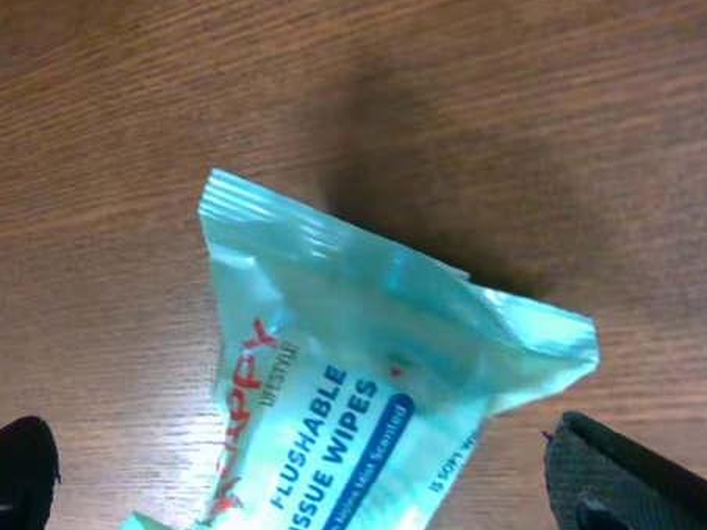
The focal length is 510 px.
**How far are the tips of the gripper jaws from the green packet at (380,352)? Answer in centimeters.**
About 2.3 cm straight-line.

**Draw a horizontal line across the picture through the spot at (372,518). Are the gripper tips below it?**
No.

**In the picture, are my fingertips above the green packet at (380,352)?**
No.

